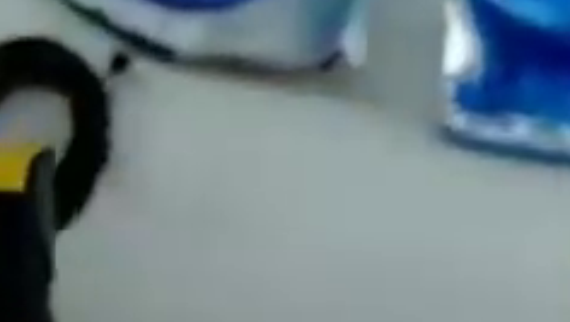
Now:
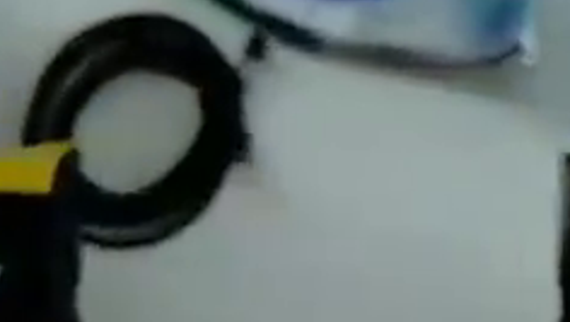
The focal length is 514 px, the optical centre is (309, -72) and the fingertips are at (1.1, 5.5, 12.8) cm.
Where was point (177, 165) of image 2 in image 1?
[56, 173]
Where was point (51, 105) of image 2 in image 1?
out of view
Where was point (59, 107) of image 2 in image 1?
out of view
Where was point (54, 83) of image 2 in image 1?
out of view
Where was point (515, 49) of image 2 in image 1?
[338, 54]
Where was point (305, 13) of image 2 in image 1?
[159, 28]
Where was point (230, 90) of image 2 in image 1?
[98, 102]
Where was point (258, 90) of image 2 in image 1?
[121, 101]
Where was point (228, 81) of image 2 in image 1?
[96, 94]
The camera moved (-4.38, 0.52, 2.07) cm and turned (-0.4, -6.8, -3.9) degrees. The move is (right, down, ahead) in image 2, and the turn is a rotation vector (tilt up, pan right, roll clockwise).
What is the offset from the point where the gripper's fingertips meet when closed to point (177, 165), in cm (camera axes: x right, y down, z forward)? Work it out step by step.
Same point in image 1: (56, 173)
Lens distortion: too large to triangulate
Estimated depth ≈ 18.1 cm
Right of the camera ≈ -5.2 cm
Down from the camera ≈ 9.3 cm
From the fingertips = (right, down, depth) - fingertips = (-5.2, 9.3, 18.1) - (1.1, 5.5, 12.8) = (-6.3, 3.8, 5.3) cm
Between the fingers? no
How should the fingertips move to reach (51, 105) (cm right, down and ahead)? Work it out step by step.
Same point in image 1: out of view, so can't triangulate
Estimated depth ≈ 20.7 cm
Right of the camera ≈ -12.0 cm
Down from the camera ≈ 8.2 cm
From the fingertips = (right, down, depth) - fingertips = (-12.0, 8.2, 20.7) - (1.1, 5.5, 12.8) = (-13.1, 2.7, 7.9) cm
Between the fingers? no
